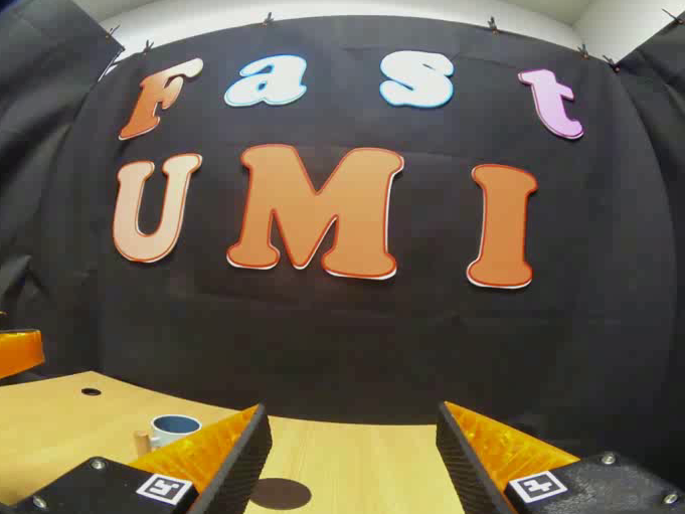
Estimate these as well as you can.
> Let me know the depth of the coaster at pixel 280,494. Use millimeters. Roughly is fine. Answer in a sentence.
It's roughly 320 millimetres from the lens.
> How far away does the spot at 388,463 sit from the point where this was shot (millimeters)? Roughly is fine. Tell me briefly.
433 millimetres from the camera.
> How far from the camera would you say the spot at 294,399 is (millimeters)? Roughly is fine. Tell me briefly.
631 millimetres.
> From the camera's point of view, is the spot at 543,180 more than 800 millimetres away?
No.
> Checking: how far is the spot at 178,140 from my camera right now (millimeters)? Roughly is fine. Tell me briefly.
Estimated at 712 millimetres.
